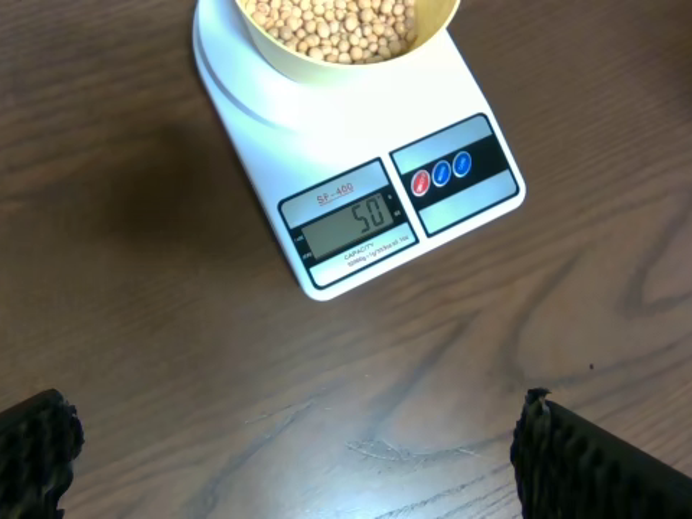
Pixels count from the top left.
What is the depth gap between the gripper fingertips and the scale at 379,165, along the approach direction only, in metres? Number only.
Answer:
0.199
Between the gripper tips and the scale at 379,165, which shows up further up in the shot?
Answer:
the scale at 379,165
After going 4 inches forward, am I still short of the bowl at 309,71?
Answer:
yep
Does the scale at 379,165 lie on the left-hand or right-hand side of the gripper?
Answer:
right
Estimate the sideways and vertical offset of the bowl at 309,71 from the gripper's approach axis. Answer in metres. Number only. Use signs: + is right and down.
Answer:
0.004, -0.055
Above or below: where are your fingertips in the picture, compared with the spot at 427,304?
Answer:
below
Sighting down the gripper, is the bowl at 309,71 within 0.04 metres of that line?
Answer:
nope
